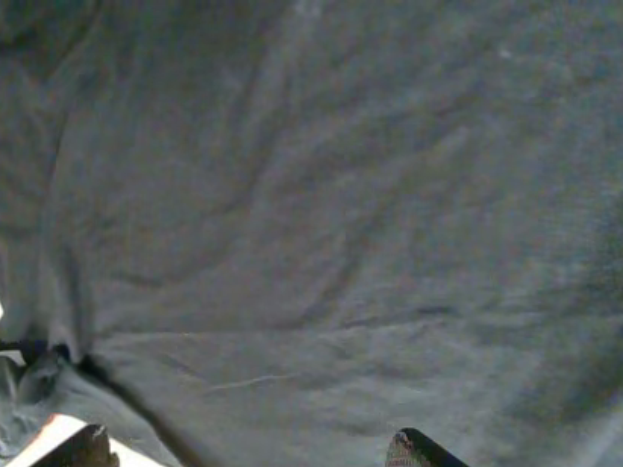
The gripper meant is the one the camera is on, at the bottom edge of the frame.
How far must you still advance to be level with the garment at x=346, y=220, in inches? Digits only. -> 6.1
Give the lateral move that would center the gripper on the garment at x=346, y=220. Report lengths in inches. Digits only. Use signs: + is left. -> -1.8
